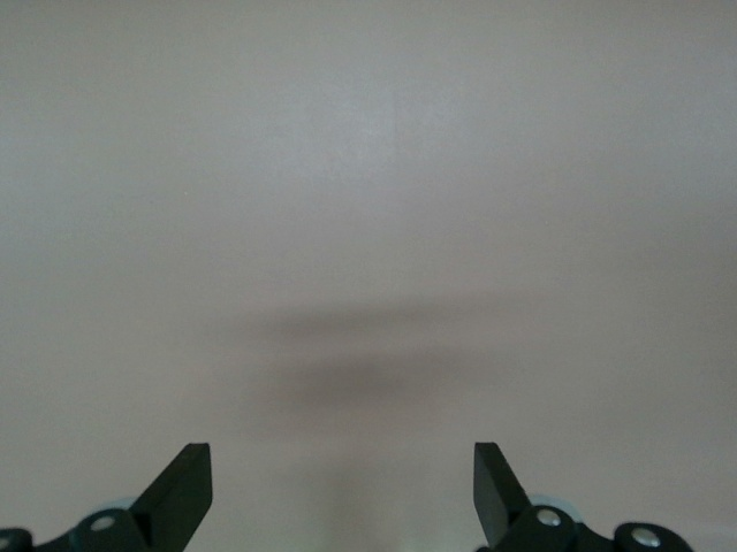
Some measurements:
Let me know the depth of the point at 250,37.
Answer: Its depth is about 53.1 cm.
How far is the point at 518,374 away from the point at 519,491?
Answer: Somewhere around 51.8 cm.
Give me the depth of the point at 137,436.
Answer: Close to 62.2 cm.
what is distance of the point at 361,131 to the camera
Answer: It's 55.0 cm away.
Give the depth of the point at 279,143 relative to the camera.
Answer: It's about 55.2 cm away.
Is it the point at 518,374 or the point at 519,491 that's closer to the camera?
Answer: The point at 519,491.
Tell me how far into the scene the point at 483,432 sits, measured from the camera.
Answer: The point at 483,432 sits about 62.0 cm away.
